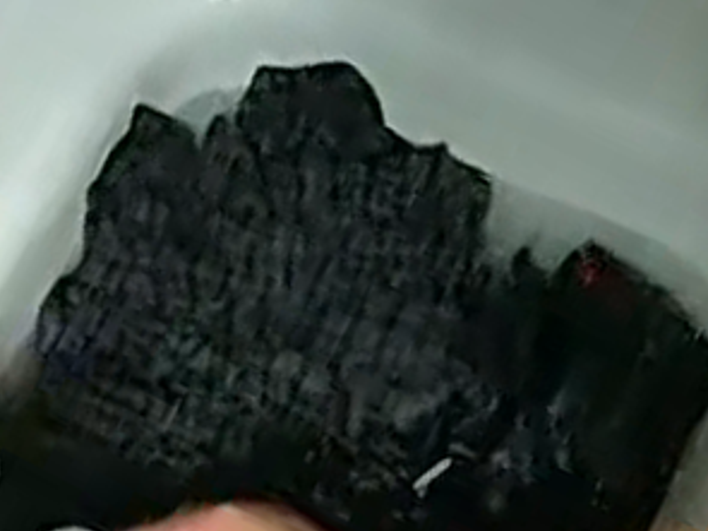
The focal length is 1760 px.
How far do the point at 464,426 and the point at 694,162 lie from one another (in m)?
0.16

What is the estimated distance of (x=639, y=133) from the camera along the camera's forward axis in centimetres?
77.9

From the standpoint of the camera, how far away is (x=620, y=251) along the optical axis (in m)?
0.82

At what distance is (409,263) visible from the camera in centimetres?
75.8

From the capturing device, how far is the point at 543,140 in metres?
0.79

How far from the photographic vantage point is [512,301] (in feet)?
2.49

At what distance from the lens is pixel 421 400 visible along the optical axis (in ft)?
2.45

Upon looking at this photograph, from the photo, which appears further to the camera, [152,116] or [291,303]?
[152,116]

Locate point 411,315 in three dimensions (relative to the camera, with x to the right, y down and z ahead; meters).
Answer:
(0.024, 0.021, 0.745)

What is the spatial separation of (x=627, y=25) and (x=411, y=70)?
3.94 inches

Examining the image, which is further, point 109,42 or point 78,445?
point 109,42

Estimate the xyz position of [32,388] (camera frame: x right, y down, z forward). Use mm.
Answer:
(-139, 53, 753)

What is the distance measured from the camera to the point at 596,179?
796mm

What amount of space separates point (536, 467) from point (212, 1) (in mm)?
264

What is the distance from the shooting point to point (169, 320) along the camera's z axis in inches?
29.79

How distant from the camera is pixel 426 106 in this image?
0.81 metres

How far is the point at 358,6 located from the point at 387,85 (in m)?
0.04

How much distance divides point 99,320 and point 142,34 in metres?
0.15

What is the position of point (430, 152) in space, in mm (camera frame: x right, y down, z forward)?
(35, -52, 819)

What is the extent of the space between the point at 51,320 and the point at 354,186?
0.15 m
